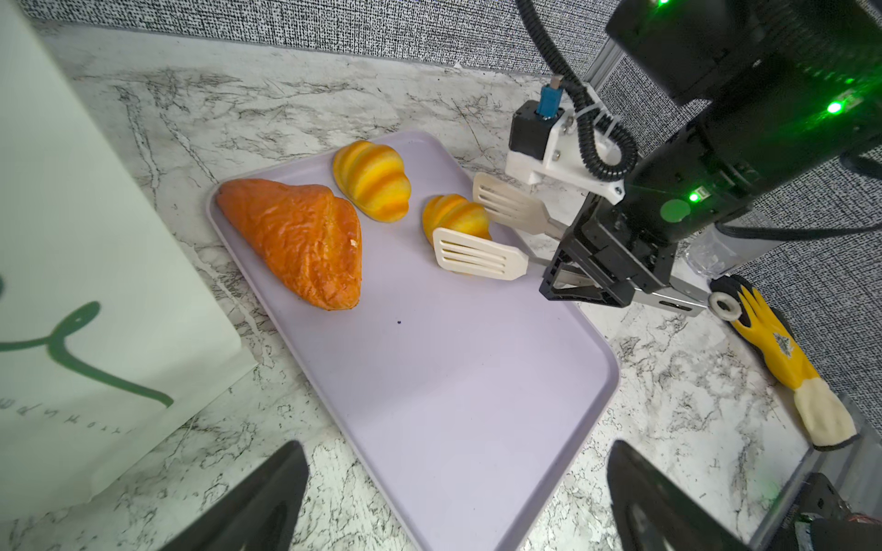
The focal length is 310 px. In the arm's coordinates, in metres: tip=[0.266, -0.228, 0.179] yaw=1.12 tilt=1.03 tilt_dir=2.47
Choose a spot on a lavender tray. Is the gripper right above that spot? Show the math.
Lavender tray: pixel (430, 381)
Going straight down, the gripper lands at: (373, 468)
Gap right in the picture ≈ 0.042 m
Gap up in the picture ≈ 0.063 m
Picture right, in the arm's axes = (cos(yaw), sin(yaw)) = (cos(1.12), sin(1.12)) = (0.436, 0.900)
Picture up, in the arm's axes = (-sin(yaw), cos(yaw)) = (-0.900, 0.436)
Move = gap right × picture right + gap up × picture up = 0.042 × (0.436, 0.900) + 0.063 × (-0.900, 0.436) = (-0.038, 0.065) m
New position = tip + move = (0.266, -0.228) + (-0.038, 0.065) = (0.228, -0.163) m
Distance to move = √((-0.038)² + 0.065²) = 0.075 m
Lined up (within 0.02 m)? 0.075 ≥ 0.02, so no
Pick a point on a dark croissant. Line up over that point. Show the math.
Dark croissant: pixel (301, 239)
Going straight down, the gripper lands at: (373, 468)
Gap right in the picture ≈ -0.082 m
Gap up in the picture ≈ 0.148 m
Picture right, in the arm's axes = (cos(yaw), sin(yaw)) = (cos(1.12), sin(1.12)) = (0.436, 0.900)
Picture up, in the arm's axes = (-sin(yaw), cos(yaw)) = (-0.900, 0.436)
Move = gap right × picture right + gap up × picture up = -0.082 × (0.436, 0.900) + 0.148 × (-0.900, 0.436) = (-0.169, -0.009) m
New position = tip + move = (0.266, -0.228) + (-0.169, -0.009) = (0.097, -0.237) m
Distance to move = √((-0.169)² + (-0.009)²) = 0.169 m
Lined up before the move (within 0.02 m)? 0.169 ≥ 0.02, so no
